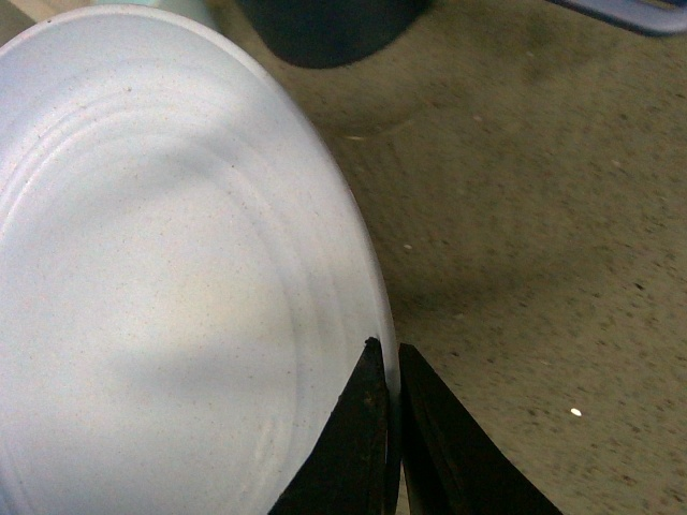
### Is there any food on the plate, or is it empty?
Empty

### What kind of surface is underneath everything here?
A speckled, brownish stone-like surface

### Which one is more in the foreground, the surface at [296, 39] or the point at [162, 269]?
the point at [162, 269]

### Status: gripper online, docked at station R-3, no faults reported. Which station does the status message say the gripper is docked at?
It is docked at station R-3.

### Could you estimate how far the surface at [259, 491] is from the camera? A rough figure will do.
5 inches

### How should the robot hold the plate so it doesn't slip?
Grip it firmly by the rim and move it slowly.

